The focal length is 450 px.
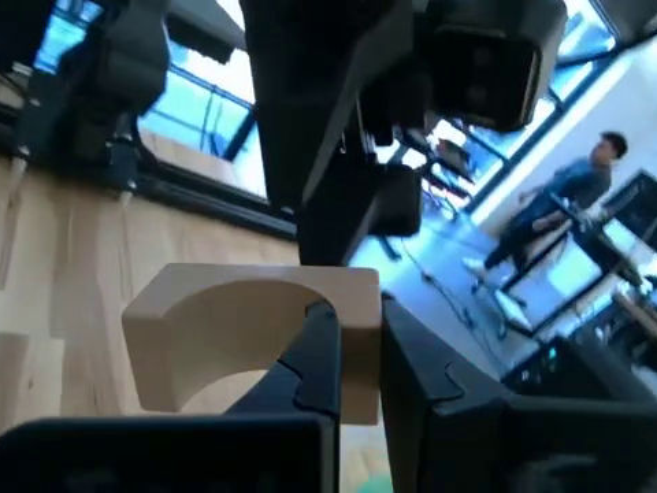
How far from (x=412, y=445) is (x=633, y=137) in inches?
208.18

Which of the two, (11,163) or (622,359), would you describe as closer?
(11,163)

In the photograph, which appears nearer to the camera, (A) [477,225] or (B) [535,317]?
(B) [535,317]

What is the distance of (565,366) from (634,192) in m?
1.35

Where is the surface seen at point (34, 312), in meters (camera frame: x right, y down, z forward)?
(-0.226, 0.051, 0.331)

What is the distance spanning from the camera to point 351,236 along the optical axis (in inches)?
6.41

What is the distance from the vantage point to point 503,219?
4.85m

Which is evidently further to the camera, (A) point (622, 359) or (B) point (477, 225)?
(B) point (477, 225)

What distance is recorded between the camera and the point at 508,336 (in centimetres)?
350.5

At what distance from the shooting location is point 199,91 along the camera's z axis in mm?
3018

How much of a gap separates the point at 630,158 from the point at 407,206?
5.12 m

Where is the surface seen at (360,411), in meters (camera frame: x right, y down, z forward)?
(0.007, 0.036, 0.098)

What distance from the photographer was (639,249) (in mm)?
3018

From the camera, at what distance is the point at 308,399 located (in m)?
0.06

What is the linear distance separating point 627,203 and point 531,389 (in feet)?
4.76

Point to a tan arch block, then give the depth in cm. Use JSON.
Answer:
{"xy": [255, 336], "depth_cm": 12.0}

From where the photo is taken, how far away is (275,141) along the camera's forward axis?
0.13 meters

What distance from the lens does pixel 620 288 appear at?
3.02 meters
